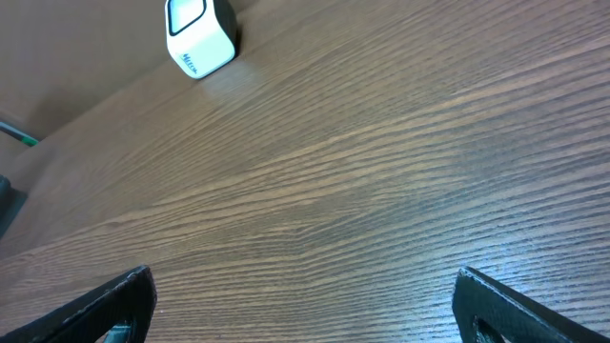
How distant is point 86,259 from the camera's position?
13.95 inches

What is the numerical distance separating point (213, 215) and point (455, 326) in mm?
203

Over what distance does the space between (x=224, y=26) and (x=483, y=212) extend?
0.40 metres

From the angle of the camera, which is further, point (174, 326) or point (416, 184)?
point (174, 326)

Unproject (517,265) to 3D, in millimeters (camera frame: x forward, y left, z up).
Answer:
(143, -100, -44)

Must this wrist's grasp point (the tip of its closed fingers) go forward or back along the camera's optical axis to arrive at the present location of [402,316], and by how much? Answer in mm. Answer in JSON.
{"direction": "forward", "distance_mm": 62}

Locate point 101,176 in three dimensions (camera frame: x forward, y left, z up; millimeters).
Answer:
(463, 303, -10)

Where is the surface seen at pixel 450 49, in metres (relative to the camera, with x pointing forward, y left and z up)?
(0.236, -0.114, 0.093)

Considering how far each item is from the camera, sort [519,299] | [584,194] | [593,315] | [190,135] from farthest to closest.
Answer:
[190,135] > [584,194] > [593,315] > [519,299]

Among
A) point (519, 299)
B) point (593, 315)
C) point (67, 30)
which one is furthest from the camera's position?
point (67, 30)

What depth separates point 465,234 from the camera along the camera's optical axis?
161 millimetres

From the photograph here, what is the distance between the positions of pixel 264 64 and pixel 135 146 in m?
0.23

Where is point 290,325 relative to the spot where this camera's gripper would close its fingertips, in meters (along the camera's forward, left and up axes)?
(0.090, 0.007, -0.058)

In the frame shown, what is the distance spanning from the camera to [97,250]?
1.151ft

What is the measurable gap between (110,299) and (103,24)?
2.239 feet

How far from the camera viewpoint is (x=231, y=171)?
0.982 ft

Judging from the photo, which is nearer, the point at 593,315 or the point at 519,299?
the point at 519,299

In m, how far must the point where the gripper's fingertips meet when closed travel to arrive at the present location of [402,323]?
0.09

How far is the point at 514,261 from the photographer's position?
5.68 inches

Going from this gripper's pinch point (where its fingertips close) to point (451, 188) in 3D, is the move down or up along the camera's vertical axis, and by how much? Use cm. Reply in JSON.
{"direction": "up", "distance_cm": 2.4}

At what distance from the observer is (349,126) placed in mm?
248

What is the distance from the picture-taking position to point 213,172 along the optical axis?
0.31 m

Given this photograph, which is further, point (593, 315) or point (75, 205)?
point (75, 205)

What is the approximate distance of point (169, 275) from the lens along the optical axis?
0.868 feet

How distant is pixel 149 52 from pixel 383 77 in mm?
556

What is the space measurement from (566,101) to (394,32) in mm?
156

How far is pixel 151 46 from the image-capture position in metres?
0.61
